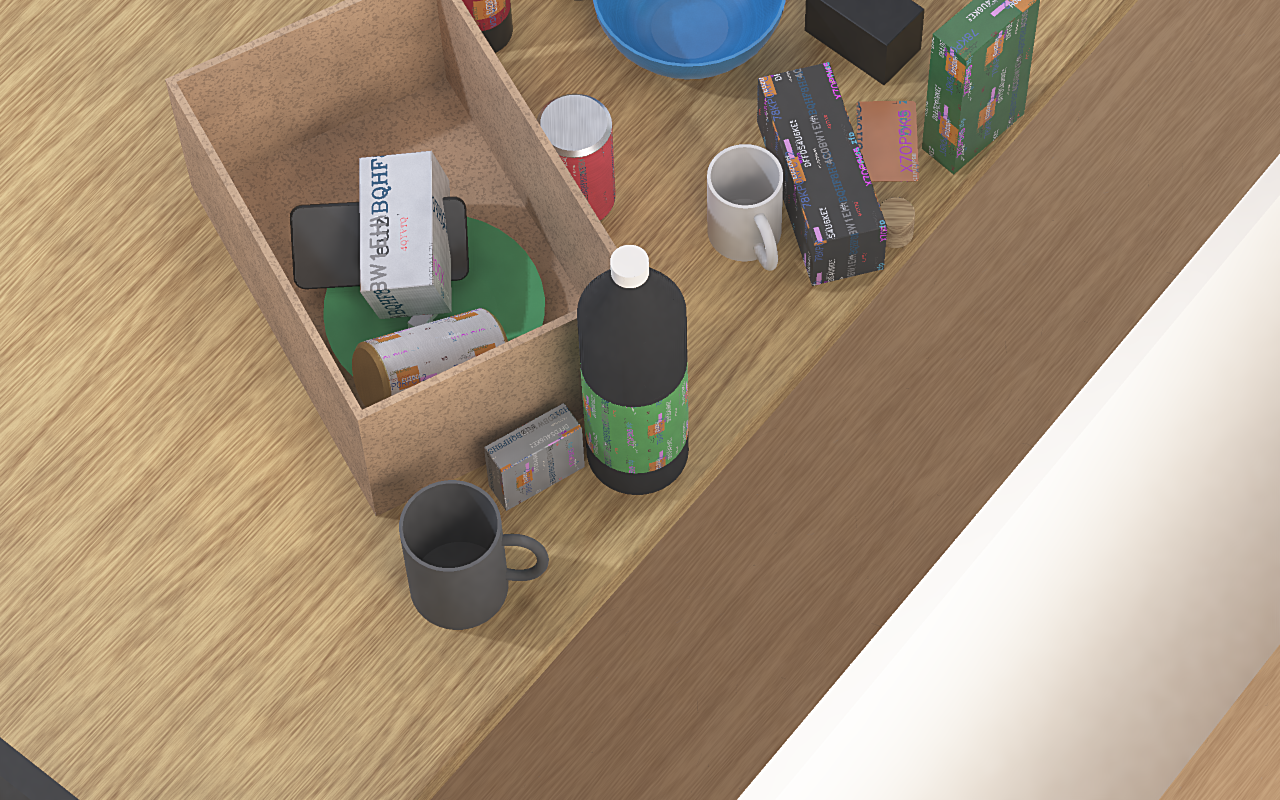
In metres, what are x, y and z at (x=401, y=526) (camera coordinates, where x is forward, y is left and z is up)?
(2.786, 0.194, -0.103)

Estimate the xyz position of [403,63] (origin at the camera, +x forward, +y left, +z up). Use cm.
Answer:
(307.7, 21.3, 30.2)

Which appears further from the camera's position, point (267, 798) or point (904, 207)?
point (904, 207)

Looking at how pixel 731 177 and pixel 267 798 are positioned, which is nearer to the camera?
pixel 267 798

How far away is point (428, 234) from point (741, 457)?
3.655 ft

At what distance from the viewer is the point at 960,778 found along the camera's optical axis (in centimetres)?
277.5

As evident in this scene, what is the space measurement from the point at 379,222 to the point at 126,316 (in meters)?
0.252

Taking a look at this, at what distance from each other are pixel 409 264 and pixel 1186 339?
0.723 meters

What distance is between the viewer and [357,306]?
9.849 feet

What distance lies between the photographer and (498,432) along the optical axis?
2903 millimetres

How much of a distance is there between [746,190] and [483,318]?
28.9 cm

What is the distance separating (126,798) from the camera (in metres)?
2.794

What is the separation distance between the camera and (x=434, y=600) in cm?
282.0

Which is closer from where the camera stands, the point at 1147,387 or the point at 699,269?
the point at 1147,387

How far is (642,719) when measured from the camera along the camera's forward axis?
150.68 inches

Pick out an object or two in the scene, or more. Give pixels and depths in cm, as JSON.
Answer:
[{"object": "box", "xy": [534, 456], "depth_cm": 286.4}, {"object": "can", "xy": [583, 146], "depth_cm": 294.8}]

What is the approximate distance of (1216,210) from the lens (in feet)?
13.573

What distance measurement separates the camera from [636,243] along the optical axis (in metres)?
3.043
